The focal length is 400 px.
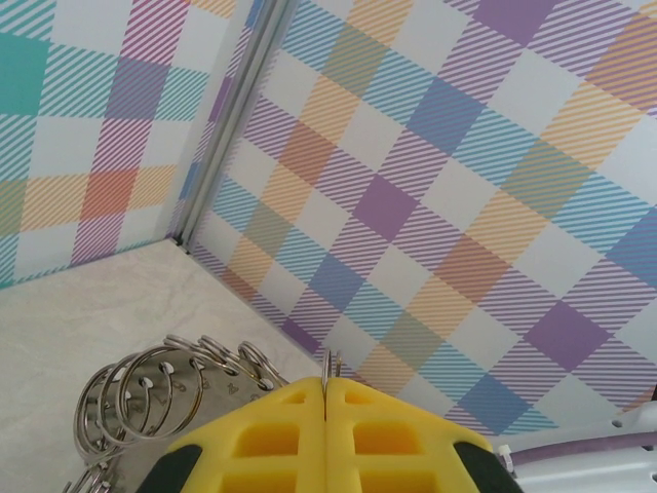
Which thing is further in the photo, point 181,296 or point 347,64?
point 181,296

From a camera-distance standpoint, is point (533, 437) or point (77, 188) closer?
point (533, 437)

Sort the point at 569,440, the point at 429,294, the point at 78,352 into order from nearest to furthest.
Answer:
1. the point at 569,440
2. the point at 78,352
3. the point at 429,294

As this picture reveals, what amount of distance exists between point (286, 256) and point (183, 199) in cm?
24.8

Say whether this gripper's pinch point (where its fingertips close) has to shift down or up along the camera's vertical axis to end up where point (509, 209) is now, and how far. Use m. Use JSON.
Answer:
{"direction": "up", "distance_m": 0.095}

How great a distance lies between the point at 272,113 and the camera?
74.7 centimetres

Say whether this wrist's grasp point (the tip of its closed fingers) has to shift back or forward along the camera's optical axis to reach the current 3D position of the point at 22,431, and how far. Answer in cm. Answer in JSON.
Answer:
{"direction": "forward", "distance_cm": 34.2}

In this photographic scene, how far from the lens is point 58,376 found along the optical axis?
1.643 ft

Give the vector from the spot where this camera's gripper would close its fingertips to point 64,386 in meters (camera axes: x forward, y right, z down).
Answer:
(0.401, -0.321, 0.137)

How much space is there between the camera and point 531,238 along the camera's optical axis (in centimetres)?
61.5

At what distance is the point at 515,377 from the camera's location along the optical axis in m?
0.68

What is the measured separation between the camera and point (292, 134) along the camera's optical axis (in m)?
0.74

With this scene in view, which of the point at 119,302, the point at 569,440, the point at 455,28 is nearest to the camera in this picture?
the point at 569,440

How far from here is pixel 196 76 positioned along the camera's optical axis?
64.9 centimetres

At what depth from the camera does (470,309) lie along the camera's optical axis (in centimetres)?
68.2

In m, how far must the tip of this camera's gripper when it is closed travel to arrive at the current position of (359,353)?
0.73

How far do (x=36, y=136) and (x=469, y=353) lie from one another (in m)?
0.72

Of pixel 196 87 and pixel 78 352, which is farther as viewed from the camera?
pixel 196 87

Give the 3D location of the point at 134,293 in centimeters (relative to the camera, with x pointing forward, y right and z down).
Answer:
(67.3, -31.5, 7.6)

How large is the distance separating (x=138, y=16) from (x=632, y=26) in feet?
2.04

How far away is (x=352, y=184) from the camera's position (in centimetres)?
71.7

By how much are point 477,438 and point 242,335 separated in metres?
0.68

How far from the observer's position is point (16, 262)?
1.889 feet

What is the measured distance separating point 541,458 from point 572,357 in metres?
0.47

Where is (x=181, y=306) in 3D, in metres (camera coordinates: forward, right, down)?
(0.700, -0.246, 0.102)

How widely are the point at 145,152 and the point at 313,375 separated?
47.8 centimetres

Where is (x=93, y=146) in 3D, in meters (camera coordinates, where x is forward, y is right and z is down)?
(0.568, -0.325, -0.144)
